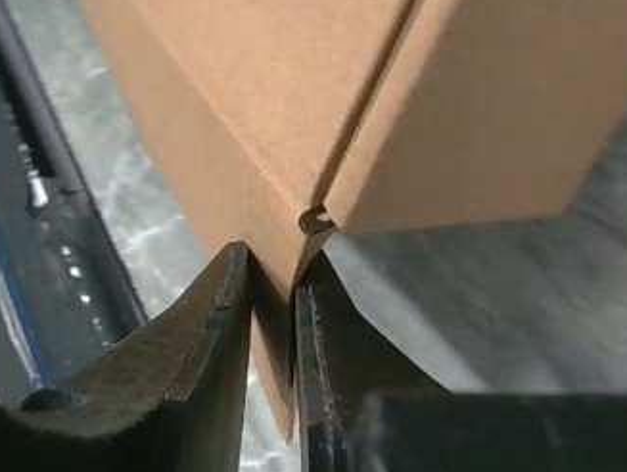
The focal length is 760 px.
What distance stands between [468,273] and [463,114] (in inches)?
2.82

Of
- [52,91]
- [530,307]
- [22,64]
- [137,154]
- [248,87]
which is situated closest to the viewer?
[248,87]

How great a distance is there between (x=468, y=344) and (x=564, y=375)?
24 millimetres

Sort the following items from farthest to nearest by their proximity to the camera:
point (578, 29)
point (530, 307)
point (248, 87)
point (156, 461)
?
point (530, 307)
point (248, 87)
point (578, 29)
point (156, 461)

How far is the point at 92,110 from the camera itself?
0.302m

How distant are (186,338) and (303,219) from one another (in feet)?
0.104

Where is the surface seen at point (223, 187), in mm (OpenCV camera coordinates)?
(-18, -10, 149)

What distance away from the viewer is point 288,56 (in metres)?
0.123

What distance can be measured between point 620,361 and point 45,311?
0.883 ft

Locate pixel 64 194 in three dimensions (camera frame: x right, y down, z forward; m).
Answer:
(-0.110, -0.018, 0.331)

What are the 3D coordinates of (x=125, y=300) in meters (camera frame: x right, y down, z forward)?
(-0.075, 0.025, 0.301)

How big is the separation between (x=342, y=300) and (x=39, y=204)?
0.876 feet

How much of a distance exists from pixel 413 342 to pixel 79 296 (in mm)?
181

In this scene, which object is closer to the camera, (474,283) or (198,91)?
(198,91)

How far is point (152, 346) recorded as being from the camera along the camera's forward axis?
93mm

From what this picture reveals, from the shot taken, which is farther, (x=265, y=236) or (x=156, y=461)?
(x=265, y=236)

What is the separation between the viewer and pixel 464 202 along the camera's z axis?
4.93 inches

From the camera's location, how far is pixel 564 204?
14.3cm

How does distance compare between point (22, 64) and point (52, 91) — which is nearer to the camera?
point (52, 91)

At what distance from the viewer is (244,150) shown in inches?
5.25

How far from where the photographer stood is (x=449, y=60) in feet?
0.341

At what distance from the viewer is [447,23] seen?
3.91 inches

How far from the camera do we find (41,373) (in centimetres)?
35.0
